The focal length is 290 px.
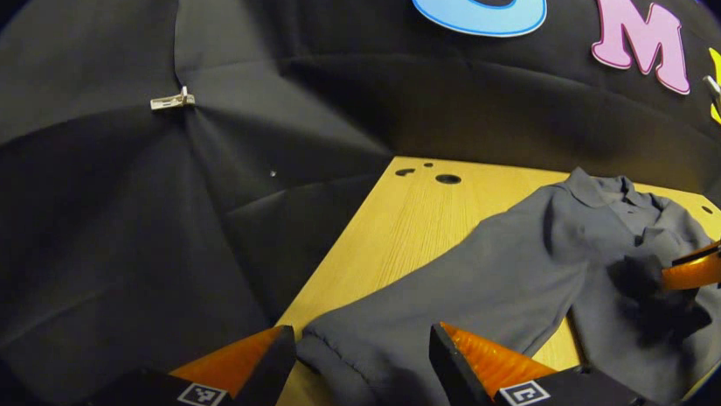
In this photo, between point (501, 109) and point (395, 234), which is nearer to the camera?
point (395, 234)

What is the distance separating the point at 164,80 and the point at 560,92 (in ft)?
2.67

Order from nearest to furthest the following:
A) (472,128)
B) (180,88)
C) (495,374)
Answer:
1. (495,374)
2. (180,88)
3. (472,128)

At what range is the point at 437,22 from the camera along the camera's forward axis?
41.6 cm

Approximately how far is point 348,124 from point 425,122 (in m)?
0.18

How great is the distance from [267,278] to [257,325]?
16.1 cm

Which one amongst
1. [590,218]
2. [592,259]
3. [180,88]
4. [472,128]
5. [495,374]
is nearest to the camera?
[495,374]

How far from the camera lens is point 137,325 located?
36.0 cm

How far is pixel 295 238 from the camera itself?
0.67 meters

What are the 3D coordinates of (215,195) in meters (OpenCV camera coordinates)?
(-0.318, -0.019, 0.555)

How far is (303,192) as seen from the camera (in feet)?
2.15

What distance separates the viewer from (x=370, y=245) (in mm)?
370

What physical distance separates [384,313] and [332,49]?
55.7 centimetres

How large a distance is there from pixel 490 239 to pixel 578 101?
0.44m

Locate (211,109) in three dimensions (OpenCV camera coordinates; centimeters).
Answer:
(-31.6, -22.5, 50.2)

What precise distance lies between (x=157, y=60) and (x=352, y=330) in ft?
2.02

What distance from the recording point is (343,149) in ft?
2.12

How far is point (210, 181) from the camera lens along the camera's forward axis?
1.779ft

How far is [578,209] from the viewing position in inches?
15.27

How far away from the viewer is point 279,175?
2.037 ft

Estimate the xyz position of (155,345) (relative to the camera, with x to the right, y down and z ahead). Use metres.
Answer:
(-0.420, 0.328, 0.384)

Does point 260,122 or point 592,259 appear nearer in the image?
point 592,259

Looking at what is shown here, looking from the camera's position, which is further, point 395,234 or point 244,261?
point 244,261
